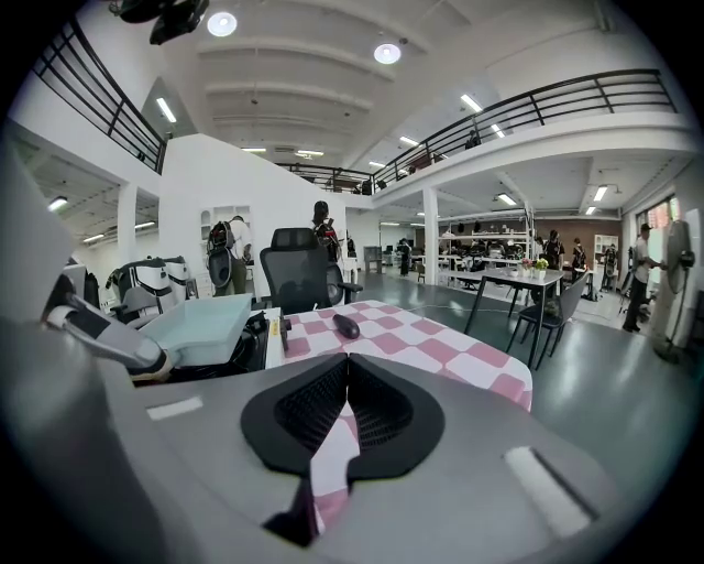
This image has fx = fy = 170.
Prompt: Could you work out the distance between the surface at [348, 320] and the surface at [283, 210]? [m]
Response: It comes to 3.373 meters.

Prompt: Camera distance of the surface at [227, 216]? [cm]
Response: Looks like 258.6 centimeters.

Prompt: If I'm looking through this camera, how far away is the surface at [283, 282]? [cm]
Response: Its depth is about 117.2 centimeters.

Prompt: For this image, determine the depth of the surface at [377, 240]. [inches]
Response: I'd say 262.5 inches.

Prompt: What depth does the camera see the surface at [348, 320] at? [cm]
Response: Its depth is about 42.6 centimeters.

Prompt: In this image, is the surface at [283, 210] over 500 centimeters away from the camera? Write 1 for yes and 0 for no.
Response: 0

